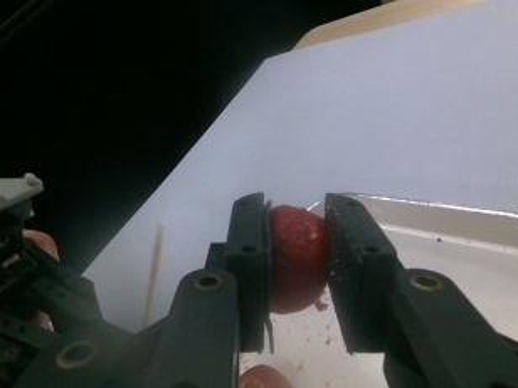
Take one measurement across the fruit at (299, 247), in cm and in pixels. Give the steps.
True span ≈ 2.8 cm
Edges: (299, 209), (299, 309)
Span in the image = 309 - 209 = 100 px
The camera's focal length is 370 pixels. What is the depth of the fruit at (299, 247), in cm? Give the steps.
Distance = focal length * true span / span in the image = 370 * 2.8 / 100 = 10.4 cm
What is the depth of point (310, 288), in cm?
9.5
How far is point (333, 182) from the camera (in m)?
0.283
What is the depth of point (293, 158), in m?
0.342
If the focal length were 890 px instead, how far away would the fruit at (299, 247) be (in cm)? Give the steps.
Distance = focal length * true span / span in the image = 890 * 2.8 / 100 = 24.9 cm
